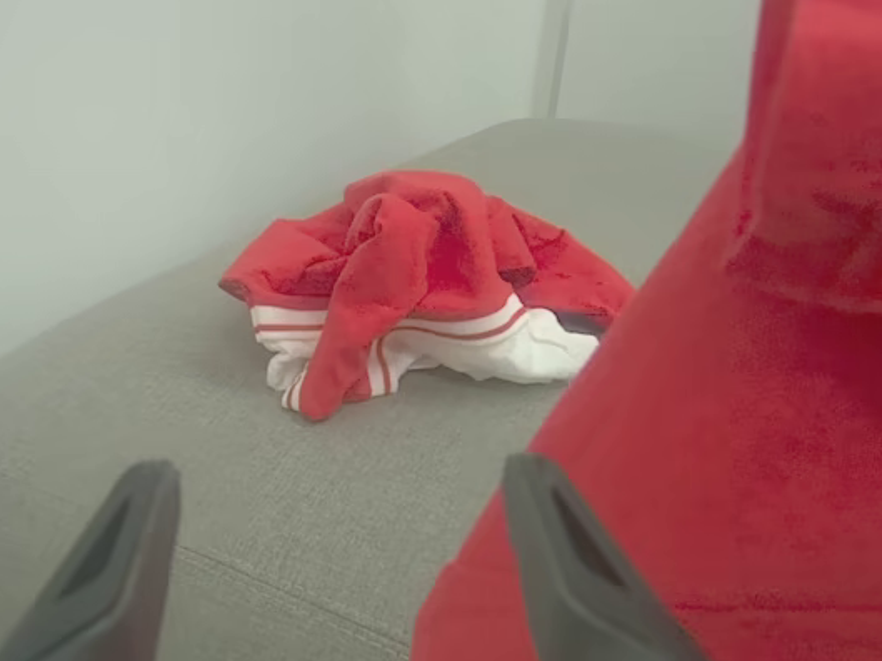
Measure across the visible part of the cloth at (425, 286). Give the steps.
True span ≈ 10.2 cm
Opposite edges: (407, 171), (438, 363)
Span in pixels = √((438 - 407)² + (363 - 171)²) = 194 px
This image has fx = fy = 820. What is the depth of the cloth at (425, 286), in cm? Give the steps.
Depth = focal length × true span / span in pixels = 820 × 10.2 / 194 = 43.1 cm
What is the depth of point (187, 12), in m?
0.746
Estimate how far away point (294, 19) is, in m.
0.892
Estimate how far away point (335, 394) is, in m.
0.427
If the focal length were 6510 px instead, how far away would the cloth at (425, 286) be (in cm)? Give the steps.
Depth = focal length × true span / span in pixels = 6510 × 10.2 / 194 = 342.3 cm
